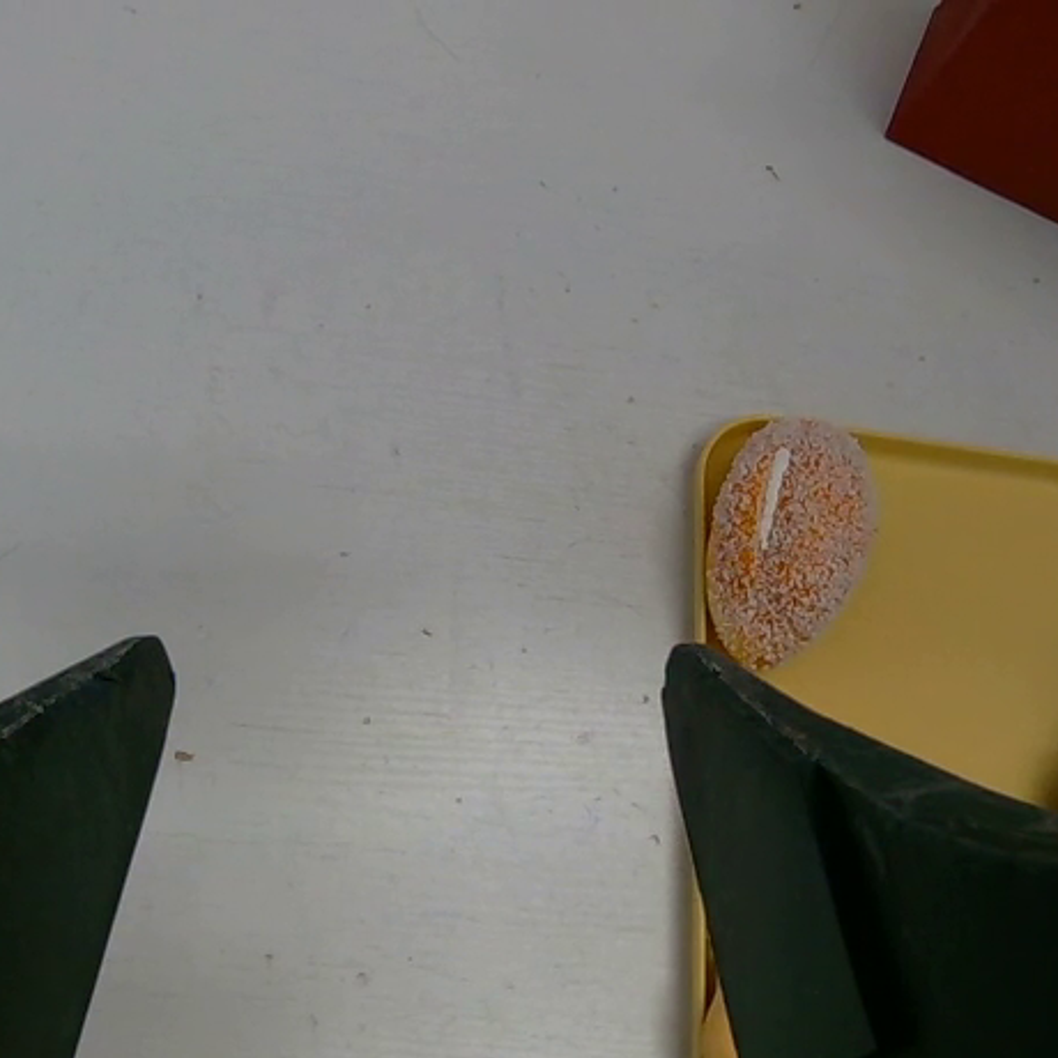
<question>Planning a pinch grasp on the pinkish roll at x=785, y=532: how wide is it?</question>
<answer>2.4 in.</answer>
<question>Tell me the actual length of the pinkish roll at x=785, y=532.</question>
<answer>4.1 in.</answer>
